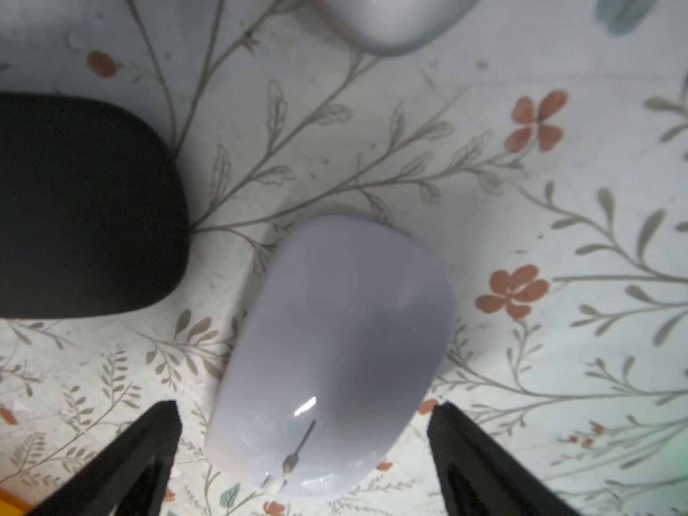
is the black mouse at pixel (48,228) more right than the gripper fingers No.
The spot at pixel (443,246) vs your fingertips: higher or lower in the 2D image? The spot at pixel (443,246) is higher in the 2D image.
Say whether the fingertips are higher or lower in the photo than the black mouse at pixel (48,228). In the photo, the fingertips appear lower than the black mouse at pixel (48,228).
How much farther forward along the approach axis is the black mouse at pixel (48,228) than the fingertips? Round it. Approx. 1 centimetre.
